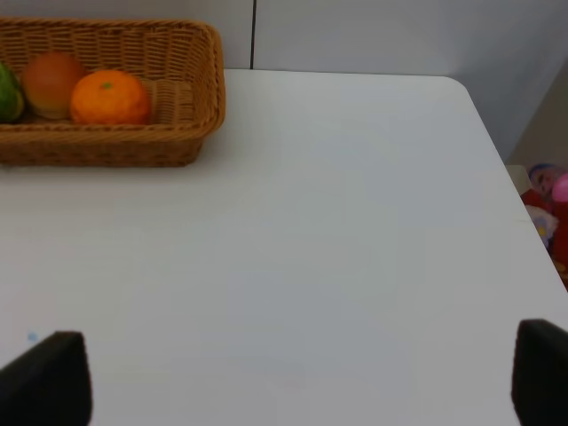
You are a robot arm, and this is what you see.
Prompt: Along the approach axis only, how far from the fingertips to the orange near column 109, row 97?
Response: 40.6 cm

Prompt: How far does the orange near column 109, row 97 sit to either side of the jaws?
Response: Left: 16.4 cm

